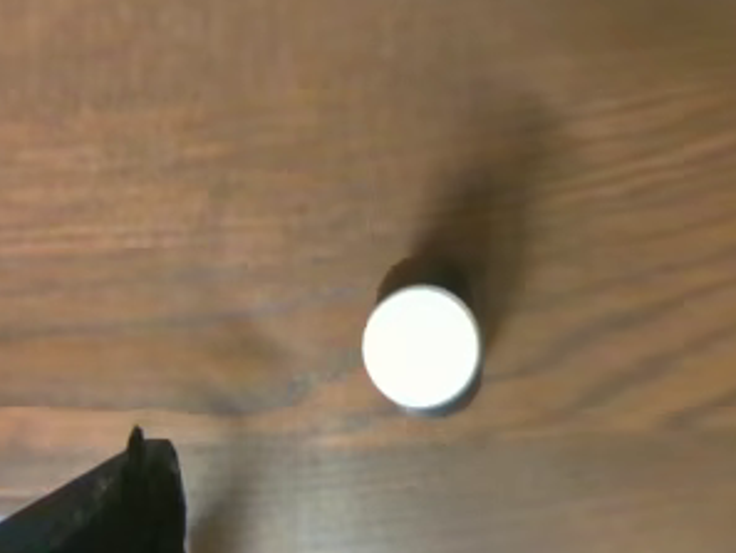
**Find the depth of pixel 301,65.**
I'd estimate 32.9 centimeters.

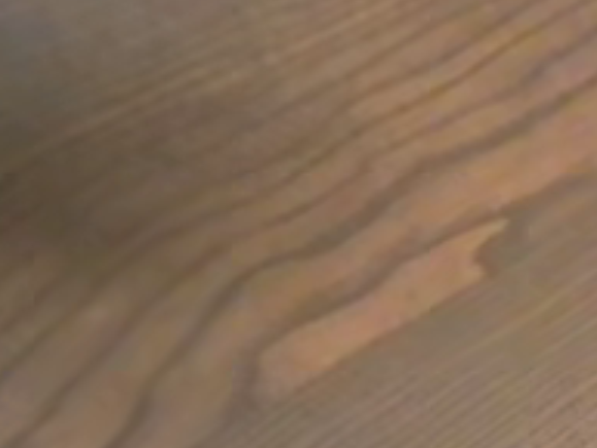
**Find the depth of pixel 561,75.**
I'd estimate 43.4 centimeters.

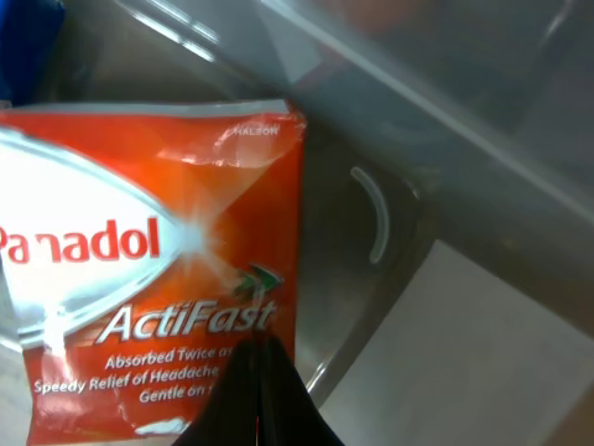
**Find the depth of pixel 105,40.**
I'd estimate 10.7 centimeters.

